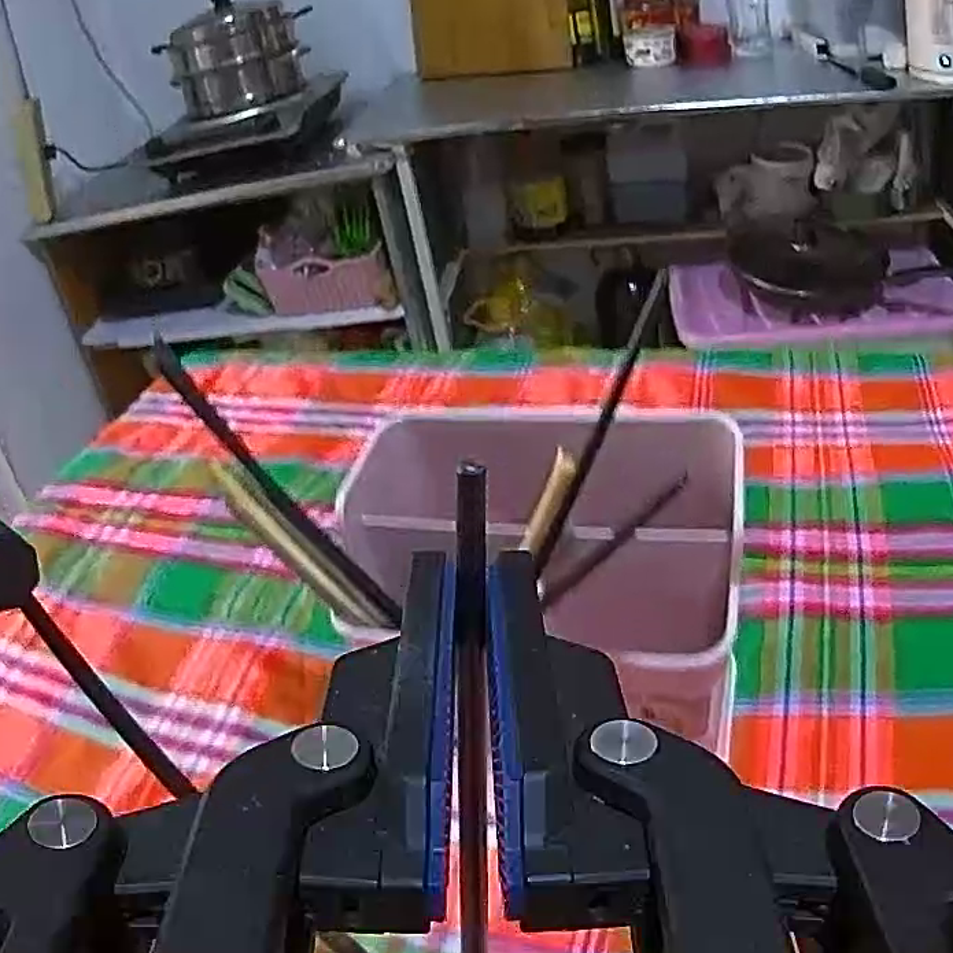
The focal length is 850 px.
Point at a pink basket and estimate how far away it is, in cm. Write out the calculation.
Position in the image: (317, 284)
Edges: (264, 290), (391, 279)
Apparent span = sqrt((391 - 264)^2 + (290 - 279)^2) = 127 px
Actual span ≈ 23.2 cm
Distance from the camera = focal length * actual span / apparent span = 850 * 23.2 / 127 = 155.3 cm
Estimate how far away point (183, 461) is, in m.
0.619
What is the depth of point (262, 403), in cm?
68.6
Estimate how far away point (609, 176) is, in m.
1.624
